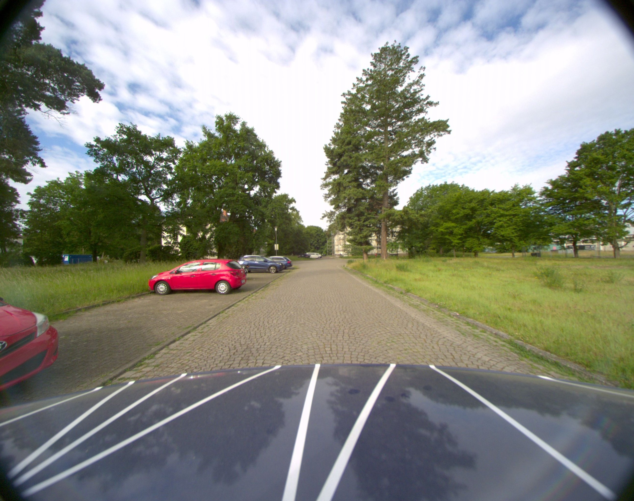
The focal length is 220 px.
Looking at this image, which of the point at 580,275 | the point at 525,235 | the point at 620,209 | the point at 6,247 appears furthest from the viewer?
the point at 6,247

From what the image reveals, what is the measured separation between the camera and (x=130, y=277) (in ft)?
32.0

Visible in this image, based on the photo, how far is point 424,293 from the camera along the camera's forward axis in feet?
26.3

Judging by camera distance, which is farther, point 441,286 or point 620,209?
point 620,209

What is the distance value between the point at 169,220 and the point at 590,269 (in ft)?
125

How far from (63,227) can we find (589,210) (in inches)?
2899

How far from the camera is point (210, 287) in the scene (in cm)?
917

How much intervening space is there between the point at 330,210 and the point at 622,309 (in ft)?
105

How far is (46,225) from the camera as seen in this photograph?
3652cm

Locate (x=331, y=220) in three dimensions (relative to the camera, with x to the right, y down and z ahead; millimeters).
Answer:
(2271, -5387, 37251)

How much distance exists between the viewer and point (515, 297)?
739 cm

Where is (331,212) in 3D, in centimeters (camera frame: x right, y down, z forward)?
(206, -651, 3590)

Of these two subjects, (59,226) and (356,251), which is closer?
(59,226)

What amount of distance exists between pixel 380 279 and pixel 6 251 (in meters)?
55.0

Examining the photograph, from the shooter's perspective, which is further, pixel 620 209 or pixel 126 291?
pixel 620 209

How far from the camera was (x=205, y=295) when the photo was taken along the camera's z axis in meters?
9.81

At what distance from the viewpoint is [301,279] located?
14454 mm

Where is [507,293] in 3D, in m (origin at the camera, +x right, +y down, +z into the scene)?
(6.68, 1.44, 7.87)

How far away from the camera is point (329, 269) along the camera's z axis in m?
22.5

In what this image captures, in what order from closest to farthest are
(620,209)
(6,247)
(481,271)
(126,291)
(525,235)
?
1. (126,291)
2. (481,271)
3. (620,209)
4. (525,235)
5. (6,247)

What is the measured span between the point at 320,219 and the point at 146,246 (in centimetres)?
2420

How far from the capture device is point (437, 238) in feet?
130

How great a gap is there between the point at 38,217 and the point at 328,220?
44.9m
